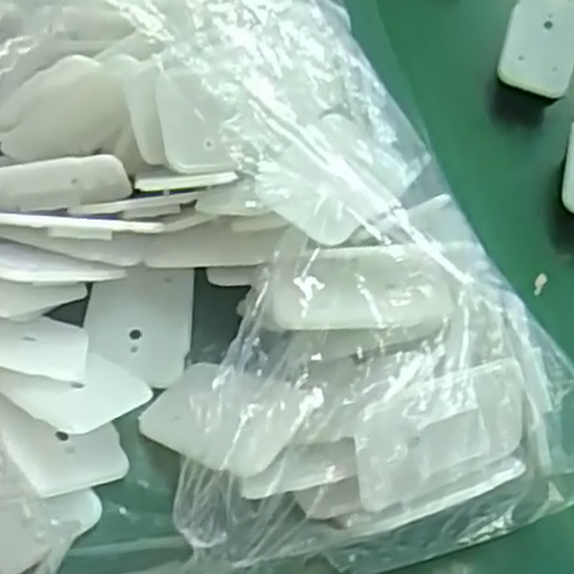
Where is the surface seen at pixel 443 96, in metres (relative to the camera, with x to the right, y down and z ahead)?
(0.096, -0.117, 0.492)

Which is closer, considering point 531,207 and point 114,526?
point 114,526

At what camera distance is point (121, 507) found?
304 millimetres

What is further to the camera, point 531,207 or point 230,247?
point 531,207

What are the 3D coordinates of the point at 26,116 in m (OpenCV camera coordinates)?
(-0.106, -0.069, 0.331)

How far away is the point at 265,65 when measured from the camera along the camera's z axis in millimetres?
322

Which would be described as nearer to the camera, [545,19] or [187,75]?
[187,75]

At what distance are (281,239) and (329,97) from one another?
0.064 meters

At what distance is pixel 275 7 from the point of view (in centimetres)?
34.2

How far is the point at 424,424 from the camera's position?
0.273 metres

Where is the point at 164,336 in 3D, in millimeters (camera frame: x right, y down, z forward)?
(-52, 21, 340)

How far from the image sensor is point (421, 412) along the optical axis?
0.889 feet

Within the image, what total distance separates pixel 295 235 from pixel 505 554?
146 mm

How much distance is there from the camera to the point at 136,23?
333mm

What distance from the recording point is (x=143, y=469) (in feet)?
1.041

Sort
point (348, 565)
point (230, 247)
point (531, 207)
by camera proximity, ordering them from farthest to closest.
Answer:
1. point (531, 207)
2. point (230, 247)
3. point (348, 565)

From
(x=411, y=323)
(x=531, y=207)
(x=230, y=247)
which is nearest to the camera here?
(x=411, y=323)

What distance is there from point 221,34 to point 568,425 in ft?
0.676

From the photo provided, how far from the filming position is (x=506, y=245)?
0.423 metres

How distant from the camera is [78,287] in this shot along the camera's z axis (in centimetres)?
33.9

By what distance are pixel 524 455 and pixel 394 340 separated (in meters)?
0.062

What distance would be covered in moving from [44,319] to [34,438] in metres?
0.054

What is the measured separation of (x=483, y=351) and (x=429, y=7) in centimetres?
32.1
